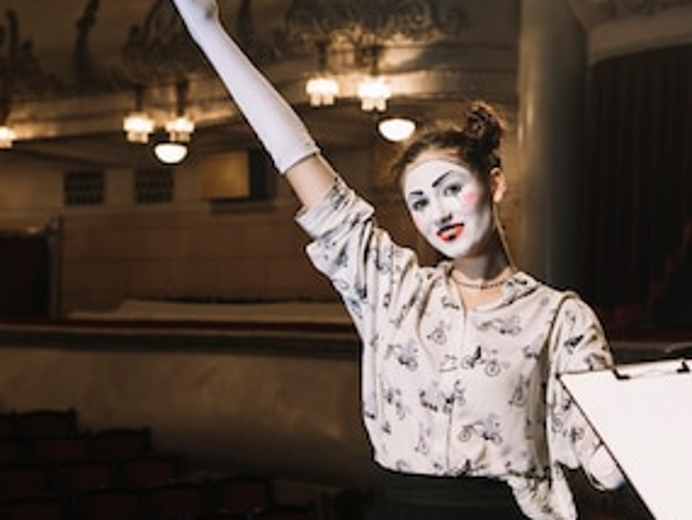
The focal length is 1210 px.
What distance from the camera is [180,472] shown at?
29.2 ft

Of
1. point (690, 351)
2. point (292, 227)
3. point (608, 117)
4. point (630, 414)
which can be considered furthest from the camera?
point (292, 227)

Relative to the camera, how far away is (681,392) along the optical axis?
1.44 metres

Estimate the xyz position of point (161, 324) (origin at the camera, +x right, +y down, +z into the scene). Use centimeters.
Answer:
(-149, 53, 1012)

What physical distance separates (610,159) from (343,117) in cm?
399

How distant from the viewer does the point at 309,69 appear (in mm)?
10626

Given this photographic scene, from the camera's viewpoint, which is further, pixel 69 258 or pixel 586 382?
pixel 69 258

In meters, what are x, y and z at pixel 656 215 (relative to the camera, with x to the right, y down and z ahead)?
(2.05, -0.30, 7.83)

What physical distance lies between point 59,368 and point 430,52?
4.25 meters

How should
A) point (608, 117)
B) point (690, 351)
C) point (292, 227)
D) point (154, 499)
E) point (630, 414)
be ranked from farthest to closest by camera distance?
point (292, 227) > point (608, 117) > point (154, 499) > point (690, 351) > point (630, 414)

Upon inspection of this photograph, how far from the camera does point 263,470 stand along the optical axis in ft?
29.2

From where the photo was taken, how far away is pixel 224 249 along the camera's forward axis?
47.1 ft

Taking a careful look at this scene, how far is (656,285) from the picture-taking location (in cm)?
773

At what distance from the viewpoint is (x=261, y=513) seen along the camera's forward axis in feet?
21.1

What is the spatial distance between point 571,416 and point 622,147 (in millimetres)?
6248

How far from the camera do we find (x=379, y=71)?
1009cm

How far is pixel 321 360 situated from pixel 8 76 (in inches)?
249

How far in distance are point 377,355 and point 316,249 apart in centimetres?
23

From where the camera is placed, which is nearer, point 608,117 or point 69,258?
point 608,117

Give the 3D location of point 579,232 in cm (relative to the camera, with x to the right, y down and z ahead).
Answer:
(168, -20, 859)

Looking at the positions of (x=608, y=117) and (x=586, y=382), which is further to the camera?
(x=608, y=117)

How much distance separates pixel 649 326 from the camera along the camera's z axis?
7737 mm

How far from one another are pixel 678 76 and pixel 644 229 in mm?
1042
